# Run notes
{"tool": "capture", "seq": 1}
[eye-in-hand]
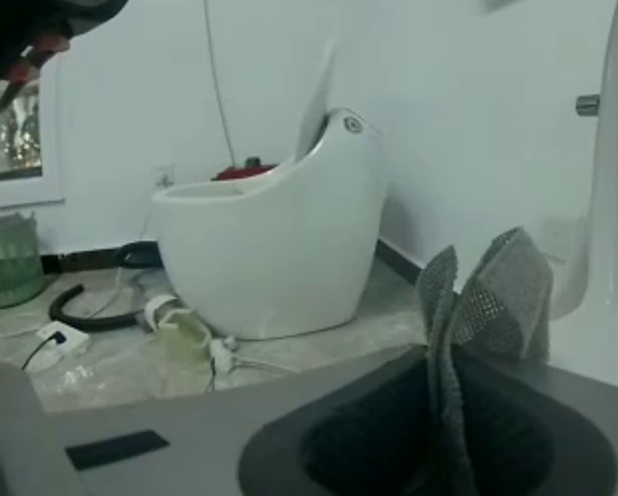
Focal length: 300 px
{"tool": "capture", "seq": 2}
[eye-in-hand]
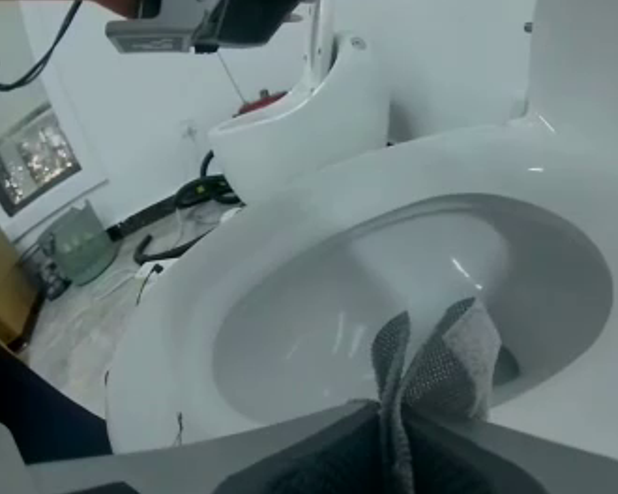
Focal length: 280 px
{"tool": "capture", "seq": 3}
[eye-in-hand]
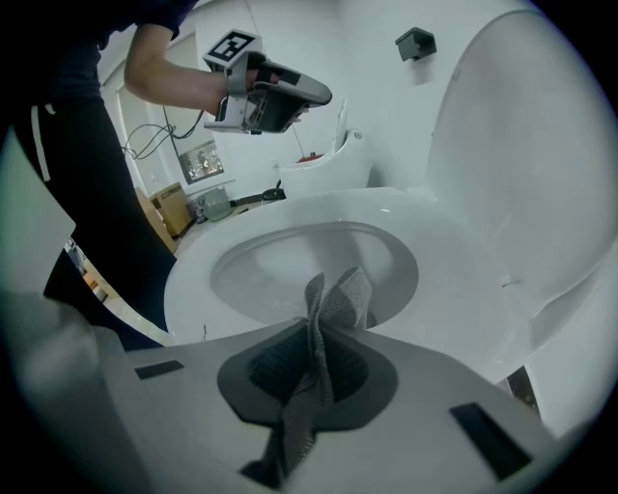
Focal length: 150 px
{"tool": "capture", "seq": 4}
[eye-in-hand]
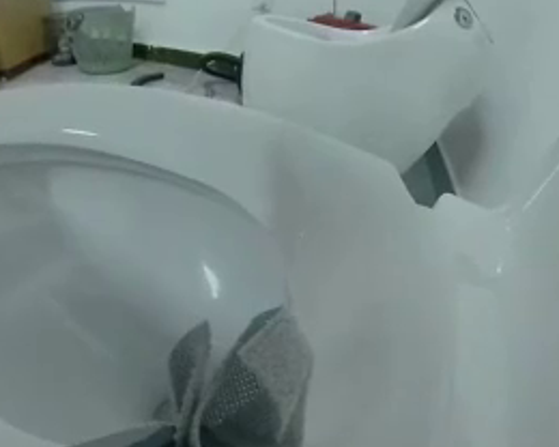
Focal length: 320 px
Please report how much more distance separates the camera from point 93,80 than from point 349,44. About 65.9 centimetres
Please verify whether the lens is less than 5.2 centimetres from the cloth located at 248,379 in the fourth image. No
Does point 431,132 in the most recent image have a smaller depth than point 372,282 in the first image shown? Yes
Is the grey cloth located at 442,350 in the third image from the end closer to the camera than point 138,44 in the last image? Yes
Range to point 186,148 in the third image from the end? About 171.6 centimetres
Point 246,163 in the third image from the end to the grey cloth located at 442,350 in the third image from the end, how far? About 103.7 centimetres
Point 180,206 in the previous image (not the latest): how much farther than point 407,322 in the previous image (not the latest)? About 131.9 centimetres
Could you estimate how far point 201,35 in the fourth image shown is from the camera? About 174.8 centimetres
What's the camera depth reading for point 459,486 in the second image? About 5.3 centimetres
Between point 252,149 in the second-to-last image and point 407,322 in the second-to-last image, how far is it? About 206.9 centimetres
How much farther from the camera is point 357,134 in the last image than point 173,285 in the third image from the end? 74.8 centimetres
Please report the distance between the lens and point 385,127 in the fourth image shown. About 94.6 centimetres
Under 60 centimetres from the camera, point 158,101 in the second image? No
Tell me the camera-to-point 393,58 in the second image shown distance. About 115.1 centimetres
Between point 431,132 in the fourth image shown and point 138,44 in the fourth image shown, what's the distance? About 178.0 centimetres
